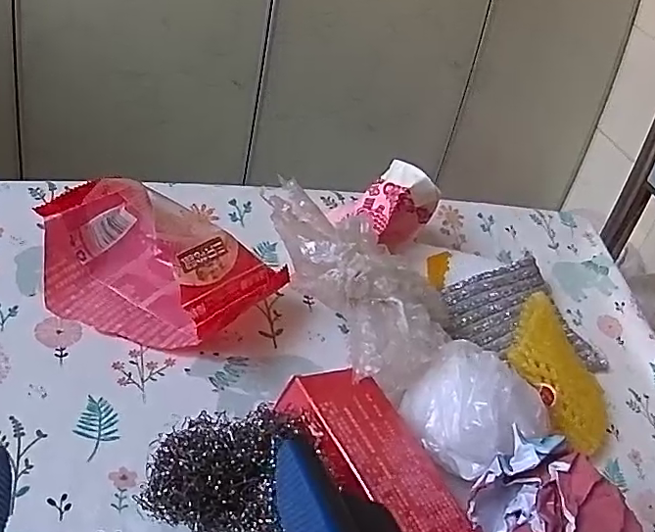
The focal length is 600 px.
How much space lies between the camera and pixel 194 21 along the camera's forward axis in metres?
0.866

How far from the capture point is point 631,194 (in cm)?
70.6

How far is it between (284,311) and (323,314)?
2.2 cm

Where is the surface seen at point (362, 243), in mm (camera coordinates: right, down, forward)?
(17, -10, 280)

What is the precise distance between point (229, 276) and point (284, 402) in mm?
64

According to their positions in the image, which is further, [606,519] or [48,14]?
[48,14]

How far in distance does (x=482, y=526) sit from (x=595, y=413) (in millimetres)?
112

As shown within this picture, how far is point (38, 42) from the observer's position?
800 millimetres

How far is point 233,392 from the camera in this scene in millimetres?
266

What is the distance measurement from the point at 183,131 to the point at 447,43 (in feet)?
1.630

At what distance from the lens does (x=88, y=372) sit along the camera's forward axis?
25.0 centimetres

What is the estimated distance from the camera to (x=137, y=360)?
26.4 centimetres

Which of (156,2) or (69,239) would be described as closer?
(69,239)

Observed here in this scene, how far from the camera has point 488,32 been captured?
103.0 cm

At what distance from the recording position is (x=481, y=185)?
1.264 meters

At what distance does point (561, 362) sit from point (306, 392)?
0.139 m

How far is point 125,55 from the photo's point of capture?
0.864m

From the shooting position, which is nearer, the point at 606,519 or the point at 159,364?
the point at 606,519

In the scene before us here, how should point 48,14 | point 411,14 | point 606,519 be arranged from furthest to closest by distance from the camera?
point 411,14 → point 48,14 → point 606,519

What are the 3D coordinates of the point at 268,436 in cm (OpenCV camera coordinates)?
(-2.0, 6.2, 21.6)

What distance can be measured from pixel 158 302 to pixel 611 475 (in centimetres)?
26.1

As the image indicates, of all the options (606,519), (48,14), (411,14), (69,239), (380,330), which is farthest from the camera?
(411,14)

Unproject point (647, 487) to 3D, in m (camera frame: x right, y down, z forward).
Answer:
(0.189, 0.115, 0.290)
